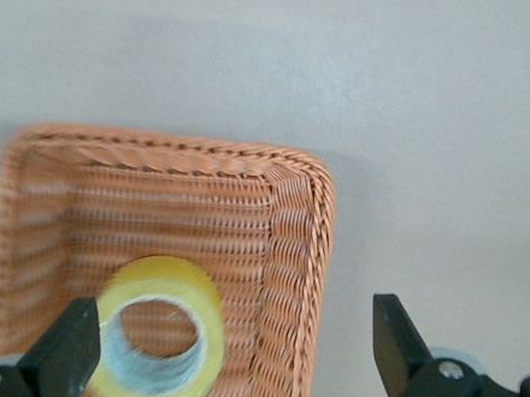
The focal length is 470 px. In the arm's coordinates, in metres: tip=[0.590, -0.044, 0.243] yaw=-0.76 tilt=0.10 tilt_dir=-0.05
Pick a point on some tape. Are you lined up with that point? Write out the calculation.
Tape: at (163, 276)
Spot straight below the gripper: (230, 190)
Gap right in the picture: about -0.054 m
Gap up in the picture: about -0.059 m
Picture right, in the arm's axes = (cos(yaw), sin(yaw)) = (cos(-0.76), sin(-0.76)) = (0.725, -0.689)
Picture up, in the arm's axes = (-sin(yaw), cos(yaw)) = (0.689, 0.725)
Move = gap right * picture right + gap up * picture up = -0.054 * (0.725, -0.689) + (-0.059) * (0.689, 0.725) = (-0.080, -0.006) m
Goal = tip + move = (0.590, -0.044) + (-0.080, -0.006) = (0.510, -0.050) m
Length of the move = sqrt((-0.080)^2 + (-0.006)^2) = 0.080 m
Lined up (within 0.02 m)? 0.080 >= 0.02, so no
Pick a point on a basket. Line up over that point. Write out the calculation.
Basket: at (294, 241)
Spot straight below the gripper: (230, 190)
Gap right in the picture: about 0.050 m
Gap up in the picture: about -0.038 m
Picture right, in the arm's axes = (cos(yaw), sin(yaw)) = (cos(-0.76), sin(-0.76)) = (0.725, -0.689)
Picture up, in the arm's axes = (-sin(yaw), cos(yaw)) = (0.689, 0.725)
Move = gap right * picture right + gap up * picture up = 0.050 * (0.725, -0.689) + (-0.038) * (0.689, 0.725) = (0.010, -0.062) m
Goal = tip + move = (0.590, -0.044) + (0.010, -0.062) = (0.600, -0.106) m
Length of the move = sqrt(0.010^2 + (-0.062)^2) = 0.063 m
Lined up before moving (within 0.02 m)? 0.063 >= 0.02, so no
